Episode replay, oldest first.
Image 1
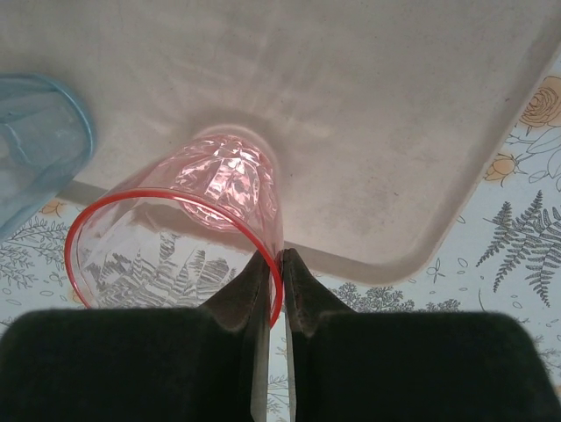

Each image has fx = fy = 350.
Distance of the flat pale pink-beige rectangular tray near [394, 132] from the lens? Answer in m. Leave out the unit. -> 0.193
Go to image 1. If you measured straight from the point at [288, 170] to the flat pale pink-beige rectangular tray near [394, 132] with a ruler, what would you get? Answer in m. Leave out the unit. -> 0.064
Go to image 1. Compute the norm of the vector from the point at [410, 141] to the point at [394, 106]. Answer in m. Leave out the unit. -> 0.022
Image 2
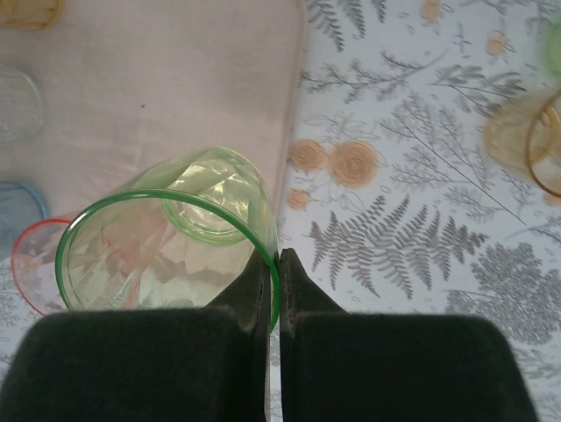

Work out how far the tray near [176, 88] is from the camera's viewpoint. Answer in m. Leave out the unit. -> 0.289
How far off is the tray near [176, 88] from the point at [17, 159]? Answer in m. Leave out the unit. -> 0.169
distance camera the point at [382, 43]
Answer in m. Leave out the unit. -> 0.270
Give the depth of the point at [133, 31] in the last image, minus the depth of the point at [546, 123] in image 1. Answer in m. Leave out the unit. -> 0.089
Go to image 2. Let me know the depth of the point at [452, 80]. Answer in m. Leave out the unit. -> 0.273
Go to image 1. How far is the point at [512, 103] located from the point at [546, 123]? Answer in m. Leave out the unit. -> 0.026
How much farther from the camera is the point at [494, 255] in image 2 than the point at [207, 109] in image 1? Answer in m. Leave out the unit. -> 0.117
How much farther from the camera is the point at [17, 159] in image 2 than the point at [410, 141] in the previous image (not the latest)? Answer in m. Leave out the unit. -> 0.122
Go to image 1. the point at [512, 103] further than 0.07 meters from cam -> Yes.
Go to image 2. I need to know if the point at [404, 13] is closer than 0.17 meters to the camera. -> No.
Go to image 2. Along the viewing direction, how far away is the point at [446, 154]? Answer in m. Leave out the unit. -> 0.289
